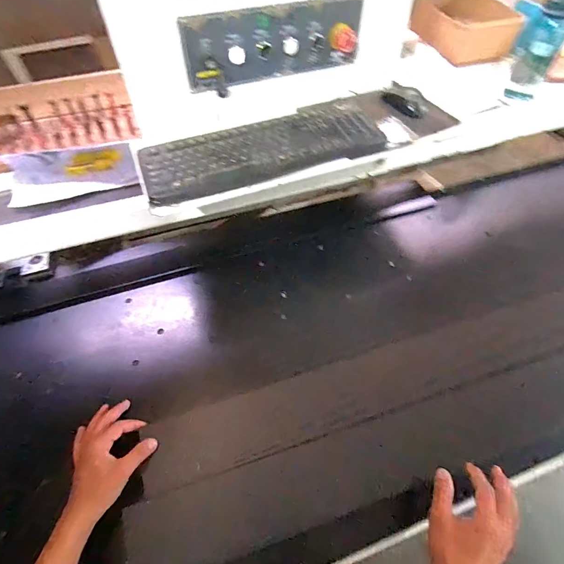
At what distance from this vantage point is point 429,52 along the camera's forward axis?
1.08 m

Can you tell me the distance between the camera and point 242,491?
19.99 inches

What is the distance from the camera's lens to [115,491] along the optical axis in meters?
0.46

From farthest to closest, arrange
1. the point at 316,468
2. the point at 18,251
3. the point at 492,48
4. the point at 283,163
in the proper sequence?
the point at 492,48 > the point at 18,251 > the point at 283,163 > the point at 316,468

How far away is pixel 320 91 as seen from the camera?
799mm

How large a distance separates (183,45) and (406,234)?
63.5 centimetres

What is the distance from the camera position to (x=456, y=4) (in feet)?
4.30

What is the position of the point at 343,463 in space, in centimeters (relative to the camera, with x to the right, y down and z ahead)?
(9.2, 27.3, 52.6)

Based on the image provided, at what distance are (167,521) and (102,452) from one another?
0.13 m

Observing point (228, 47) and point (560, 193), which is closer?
point (228, 47)

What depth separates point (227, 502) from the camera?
50.0cm

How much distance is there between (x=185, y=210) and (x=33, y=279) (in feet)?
1.17

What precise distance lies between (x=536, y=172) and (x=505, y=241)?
33.6 centimetres

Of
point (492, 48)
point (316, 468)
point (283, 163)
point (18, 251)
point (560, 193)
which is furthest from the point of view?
point (492, 48)

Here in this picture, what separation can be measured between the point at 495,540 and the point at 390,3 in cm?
95.3

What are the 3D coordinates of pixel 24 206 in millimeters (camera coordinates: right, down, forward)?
(-525, -154, 699)

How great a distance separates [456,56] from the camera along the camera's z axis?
1386 mm

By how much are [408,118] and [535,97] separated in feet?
1.92

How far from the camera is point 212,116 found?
714mm

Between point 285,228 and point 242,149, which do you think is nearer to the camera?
point 242,149

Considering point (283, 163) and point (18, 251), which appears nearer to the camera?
point (283, 163)

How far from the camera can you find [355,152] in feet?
2.18

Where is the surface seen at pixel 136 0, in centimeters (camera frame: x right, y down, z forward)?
(-24.2, -46.7, 56.4)
